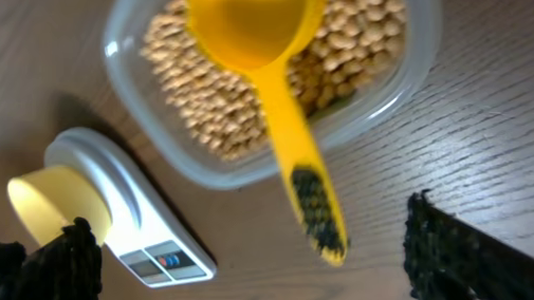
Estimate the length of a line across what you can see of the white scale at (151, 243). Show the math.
Physical span ≈ 22.0 cm
Edge pixels: (62, 132), (184, 283)
Apparent span = √((184 − 62)² + (283 − 132)²) = 194 px
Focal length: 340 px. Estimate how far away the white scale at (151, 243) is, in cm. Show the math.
Depth = focal length × physical span ÷ apparent span = 340 × 22.0 ÷ 194 = 38.6 cm
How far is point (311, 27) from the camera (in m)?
0.150
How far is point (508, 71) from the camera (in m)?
0.164
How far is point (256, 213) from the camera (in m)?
0.301
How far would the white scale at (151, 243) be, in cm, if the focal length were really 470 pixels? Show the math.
Depth = focal length × physical span ÷ apparent span = 470 × 22.0 ÷ 194 = 53.3 cm
